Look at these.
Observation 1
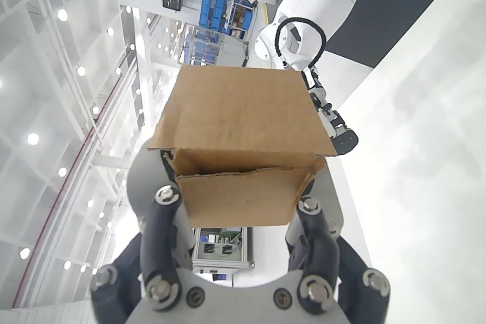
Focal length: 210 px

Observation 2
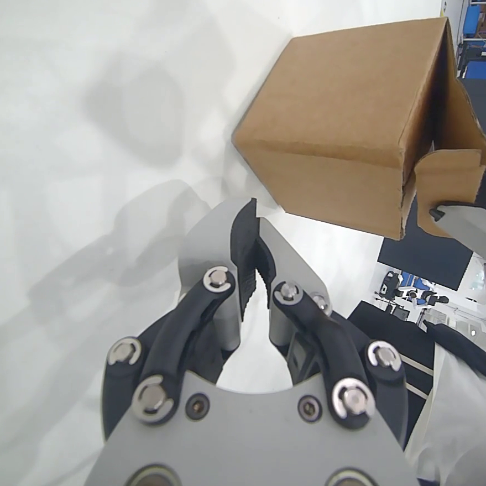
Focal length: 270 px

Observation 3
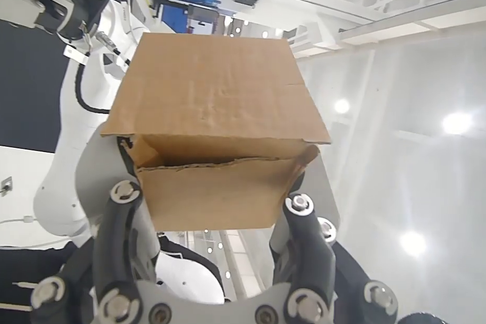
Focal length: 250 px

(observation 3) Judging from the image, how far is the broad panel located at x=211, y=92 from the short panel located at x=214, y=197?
4.8 cm
